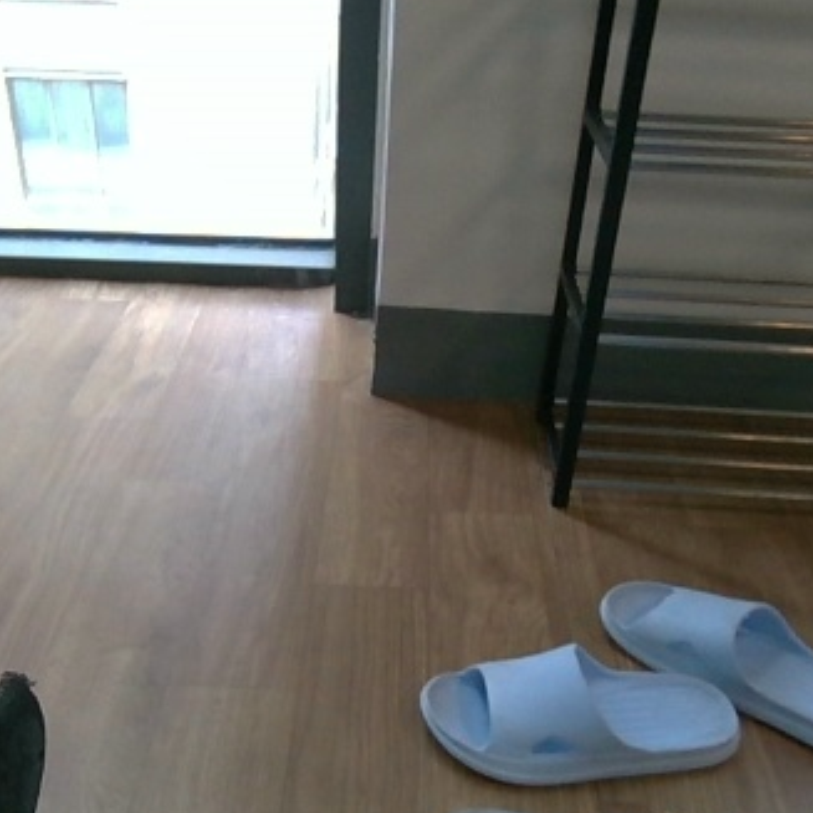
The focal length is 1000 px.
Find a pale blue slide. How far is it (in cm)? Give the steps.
Pixel: (742, 647)
Endpoints: (718, 686), (761, 602)
Span in pixels = √((761 − 718)² + (686 − 602)²) = 94 px
Real span ≈ 7.6 cm
Depth = focal length × real span ÷ span in pixels = 1000 × 7.6 ÷ 94 = 80.9 cm
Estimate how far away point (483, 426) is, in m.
1.135
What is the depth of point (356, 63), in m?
1.232
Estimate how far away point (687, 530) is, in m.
0.965
